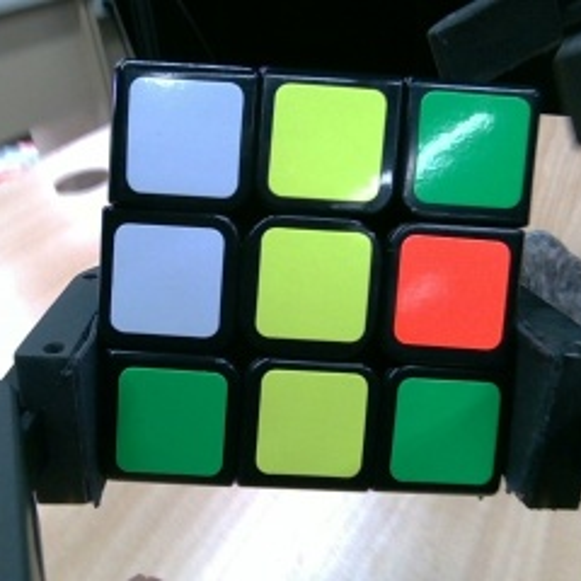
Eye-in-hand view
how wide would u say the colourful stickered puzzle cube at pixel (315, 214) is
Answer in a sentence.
A gripper closing on the colourful stickered puzzle cube at pixel (315, 214) needs an opening of about 2.5 inches.
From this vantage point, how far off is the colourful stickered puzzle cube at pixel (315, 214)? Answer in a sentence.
Seen from the camera, the colourful stickered puzzle cube at pixel (315, 214) lies at a depth of 3.0 inches.
